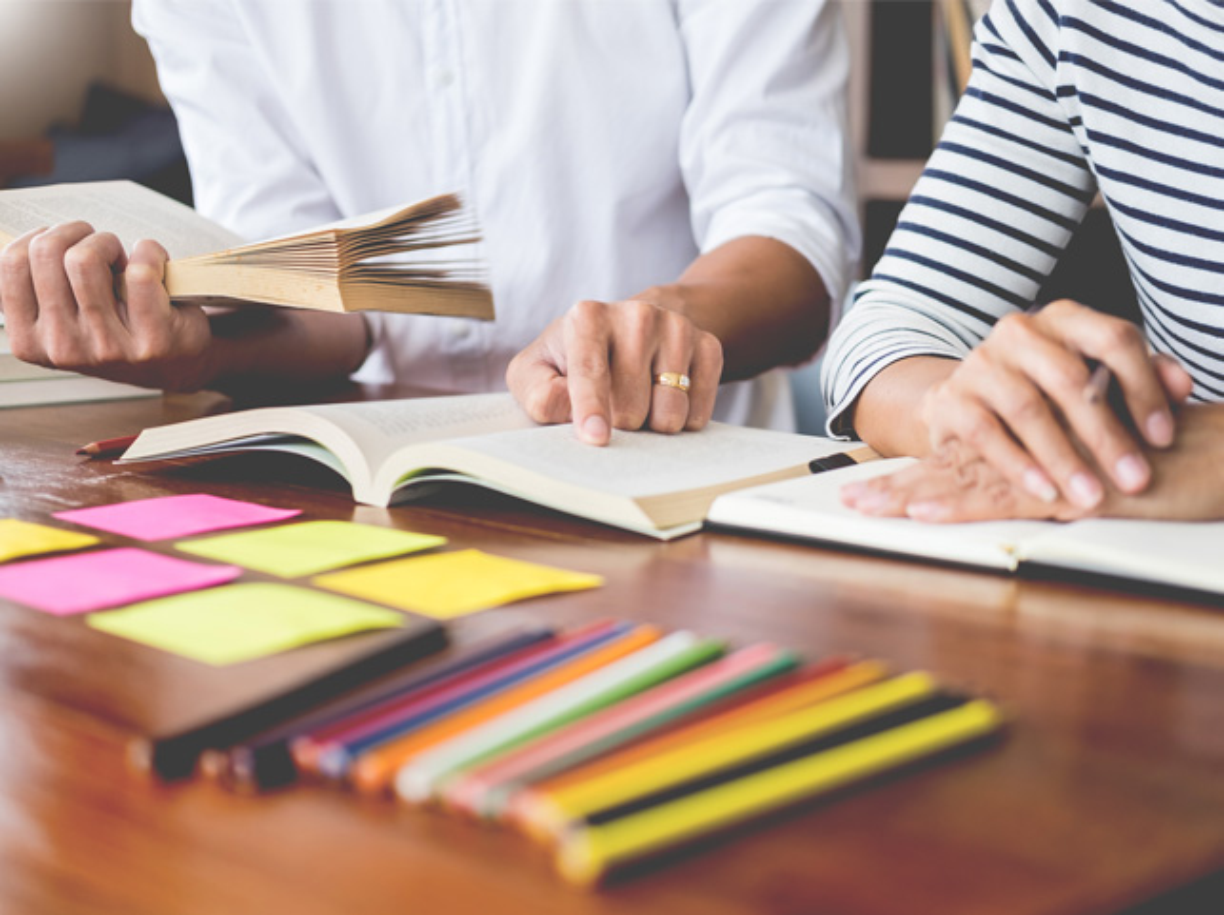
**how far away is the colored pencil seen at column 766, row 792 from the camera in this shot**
Approximately 0.455m

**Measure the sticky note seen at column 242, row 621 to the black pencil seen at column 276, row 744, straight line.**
Approximately 0.111m

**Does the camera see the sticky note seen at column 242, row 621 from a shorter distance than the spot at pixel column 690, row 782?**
No

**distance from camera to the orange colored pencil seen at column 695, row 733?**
Approximately 0.472m

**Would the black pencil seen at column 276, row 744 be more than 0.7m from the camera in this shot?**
No

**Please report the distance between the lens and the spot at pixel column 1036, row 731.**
Approximately 0.509m

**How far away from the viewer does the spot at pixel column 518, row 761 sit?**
Approximately 0.462m

